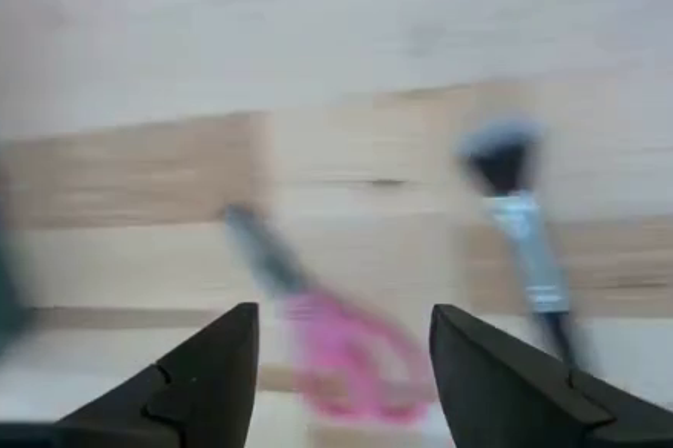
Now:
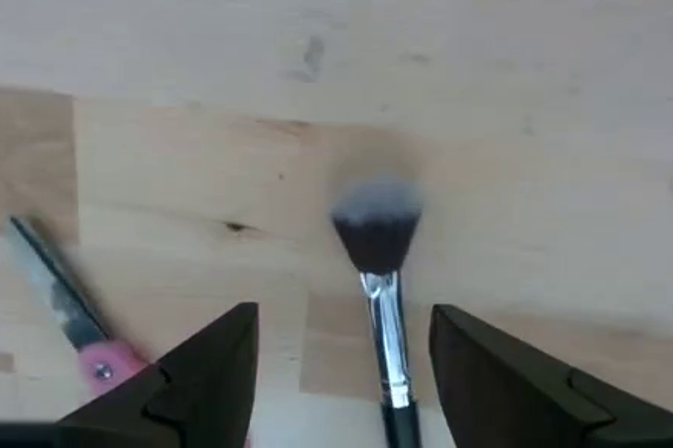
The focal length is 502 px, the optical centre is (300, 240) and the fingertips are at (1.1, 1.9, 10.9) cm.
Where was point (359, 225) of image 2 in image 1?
[484, 161]
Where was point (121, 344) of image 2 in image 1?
[315, 295]
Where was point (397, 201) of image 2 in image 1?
[511, 135]
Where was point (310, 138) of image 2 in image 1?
[436, 101]
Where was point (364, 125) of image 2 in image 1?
[476, 79]
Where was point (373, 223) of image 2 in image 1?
[493, 157]
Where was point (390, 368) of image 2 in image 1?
[534, 279]
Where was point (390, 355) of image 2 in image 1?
[534, 268]
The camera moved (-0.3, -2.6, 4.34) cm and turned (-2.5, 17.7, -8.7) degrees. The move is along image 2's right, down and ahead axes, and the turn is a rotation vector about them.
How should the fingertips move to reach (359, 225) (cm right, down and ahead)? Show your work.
Same point in image 1: (484, 161)
Lens distortion: small
Corrected for the turn = (484, 161) rotated by (2.5, -17.7, 8.7) degrees = (333, 160)
Parallax in y = 160 - 225 = -65 px
Pixels from centre = 160 - 240 = -80 px
Depth = (focal length × move down - pixels from centre × move ahead) / parallax = (502 × (-2.6) - (-80) × 4.34) / (-65) = (-1305.2 - (-347.2)) / (-65) = -958 / (-65) = 14.7 cm
Right of the camera = (x - centre x) × depth / focal length = (359 - 300) × 14.7 / 502 = 1.7 cm
Down from the camera = (y - centre y) × depth / focal length = (225 - 240) × 14.7 / 502 = -0.4 cm
Offset = (right, down, depth) - fingertips = (1.7, -0.4, 14.7) - (1.1, 1.9, 10.9) = (0.6, -2.3, 3.8) cm
Between the fingers? no
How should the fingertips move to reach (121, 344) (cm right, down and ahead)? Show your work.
Same point in image 1: (315, 295)
Lens distortion: small
Corrected for the turn = (315, 295) rotated by (2.5, -17.7, 8.7) degrees = (150, 264)
Parallax in y = 264 - 344 = -80 px
Pixels from centre = 264 - 240 = 24 px
Depth = (focal length × move down - pixels from centre × move ahead) / parallax = (502 × (-2.6) - 24 × 4.34) / (-80) = (-1305.2 - 104.16) / (-80) = -1409.36 / (-80) = 17.6 cm
Right of the camera = (x - centre x) × depth / focal length = (121 - 300) × 17.6 / 502 = -6.3 cm
Down from the camera = (y - centre y) × depth / focal length = (344 - 240) × 17.6 / 502 = 3.6 cm
Offset = (right, down, depth) - fingertips = (-6.3, 3.6, 17.6) - (1.1, 1.9, 10.9) = (-7.4, 1.7, 6.7) cm
Between the fingers? no
